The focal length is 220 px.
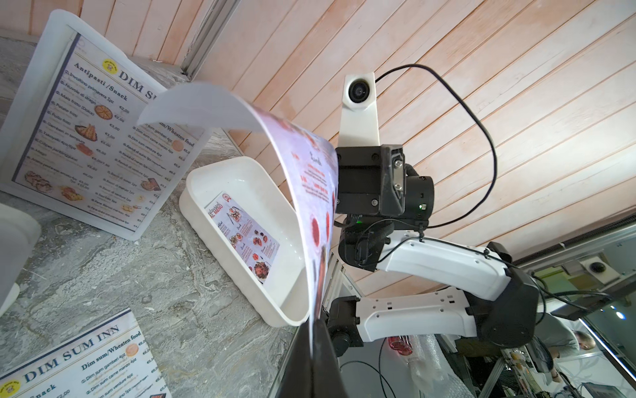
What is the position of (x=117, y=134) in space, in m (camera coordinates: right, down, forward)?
(-0.237, -0.079, 0.271)

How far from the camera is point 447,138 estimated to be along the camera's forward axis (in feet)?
1.939

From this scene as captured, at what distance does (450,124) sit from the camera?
1.902 feet

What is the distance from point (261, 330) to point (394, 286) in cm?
50.7

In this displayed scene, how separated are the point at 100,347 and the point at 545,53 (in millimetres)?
927

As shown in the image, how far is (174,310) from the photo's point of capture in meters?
0.343

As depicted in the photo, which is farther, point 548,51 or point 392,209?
point 548,51

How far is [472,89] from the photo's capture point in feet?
1.787

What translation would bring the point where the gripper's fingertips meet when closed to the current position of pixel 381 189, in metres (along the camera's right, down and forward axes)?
(0.062, -0.062, 0.104)

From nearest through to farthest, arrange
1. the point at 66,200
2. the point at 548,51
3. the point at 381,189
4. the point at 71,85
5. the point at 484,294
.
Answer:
1. the point at 381,189
2. the point at 71,85
3. the point at 66,200
4. the point at 484,294
5. the point at 548,51

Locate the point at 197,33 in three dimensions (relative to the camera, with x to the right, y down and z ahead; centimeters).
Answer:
(-32.6, -45.1, 63.1)

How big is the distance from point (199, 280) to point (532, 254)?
0.820 m

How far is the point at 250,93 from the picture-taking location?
2.229 feet

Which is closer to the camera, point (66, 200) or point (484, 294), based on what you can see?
point (66, 200)

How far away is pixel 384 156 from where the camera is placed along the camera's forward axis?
0.199 meters

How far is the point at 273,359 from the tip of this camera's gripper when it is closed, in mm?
405

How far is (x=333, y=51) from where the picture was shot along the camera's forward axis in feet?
1.930

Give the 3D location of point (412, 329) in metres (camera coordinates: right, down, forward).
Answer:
(0.180, 0.211, 0.397)

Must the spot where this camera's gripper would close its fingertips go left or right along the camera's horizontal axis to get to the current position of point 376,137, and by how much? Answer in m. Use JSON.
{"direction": "right", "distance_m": 0.067}

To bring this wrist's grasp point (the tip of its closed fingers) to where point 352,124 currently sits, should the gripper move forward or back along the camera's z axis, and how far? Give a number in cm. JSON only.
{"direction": "forward", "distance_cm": 14.0}

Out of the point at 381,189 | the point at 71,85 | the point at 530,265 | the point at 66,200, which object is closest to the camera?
the point at 381,189

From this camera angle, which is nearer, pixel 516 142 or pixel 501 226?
pixel 516 142

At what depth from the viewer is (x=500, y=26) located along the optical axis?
494 millimetres

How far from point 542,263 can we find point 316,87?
29.42 inches

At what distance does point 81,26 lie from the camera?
218 millimetres

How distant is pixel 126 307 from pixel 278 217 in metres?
0.359

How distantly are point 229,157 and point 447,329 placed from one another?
2.002 feet
